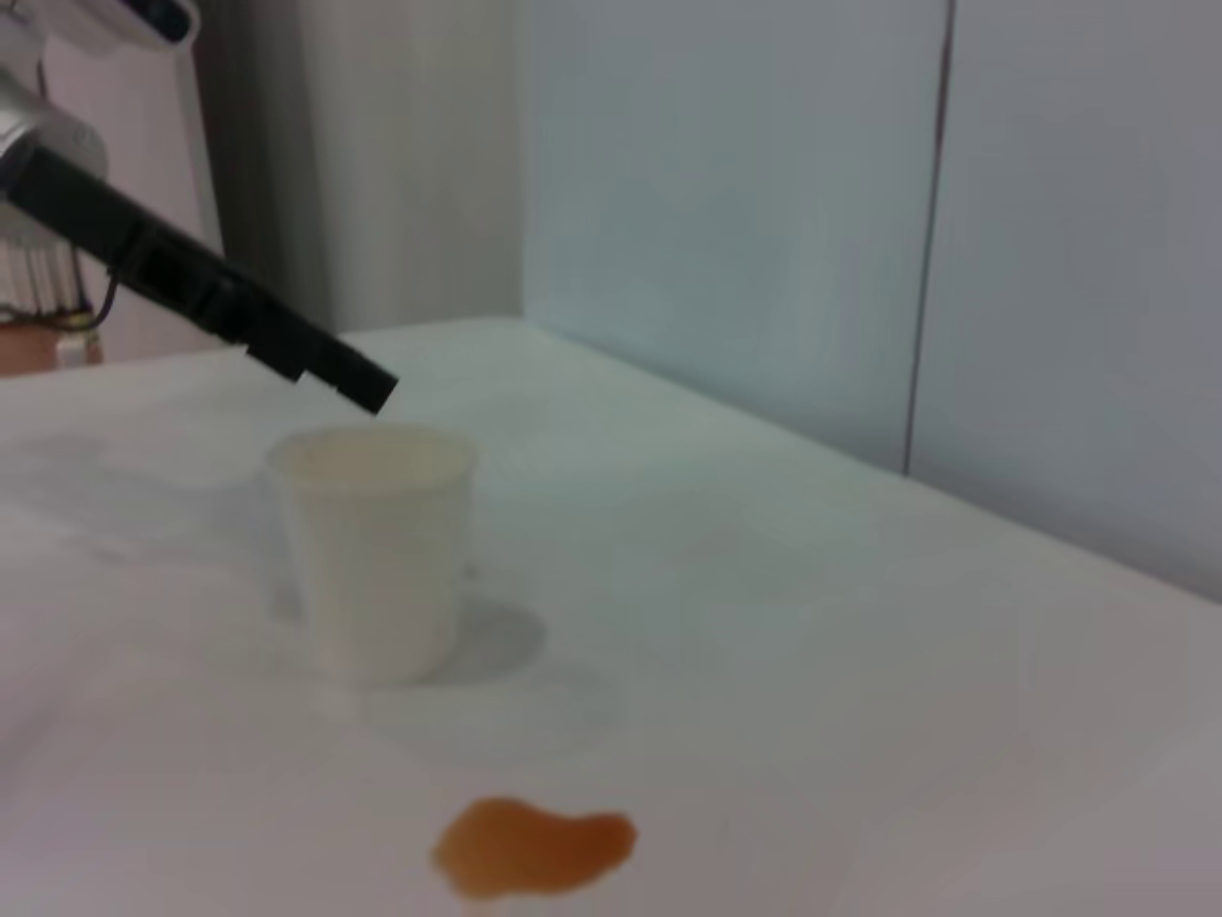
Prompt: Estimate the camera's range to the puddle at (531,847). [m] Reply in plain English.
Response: Looking through the camera, the puddle at (531,847) is about 0.342m away.

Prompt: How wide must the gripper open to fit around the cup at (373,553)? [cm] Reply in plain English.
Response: The cup at (373,553) is approximately 6.3cm in width.

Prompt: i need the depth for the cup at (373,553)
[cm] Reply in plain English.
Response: Relative to the camera, the cup at (373,553) sits at a depth of 39.6cm.

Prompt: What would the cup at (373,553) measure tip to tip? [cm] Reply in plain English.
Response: The object referred to as the cup at (373,553) is roughly 10.0cm long.

